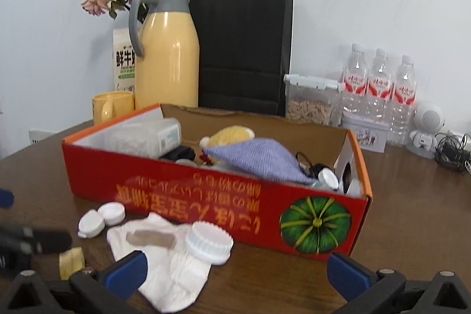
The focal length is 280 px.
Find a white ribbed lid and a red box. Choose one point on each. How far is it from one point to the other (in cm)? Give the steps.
White ribbed lid: pixel (209, 242), depth ≈ 21.3 cm
Red box: pixel (286, 217), depth ≈ 22.4 cm
Difference in the image plane ≈ 6.4 cm
Depth difference = 22.4 − 21.3 = 1.1 cm
Straight-line distance = √(difference in the image plane² + depth difference²) = √(6.4² + 1.1²) = 6.5 cm
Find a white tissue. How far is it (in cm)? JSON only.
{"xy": [176, 278], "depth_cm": 19.4}
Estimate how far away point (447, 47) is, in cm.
47.4
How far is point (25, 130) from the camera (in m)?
1.101
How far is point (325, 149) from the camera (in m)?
0.412
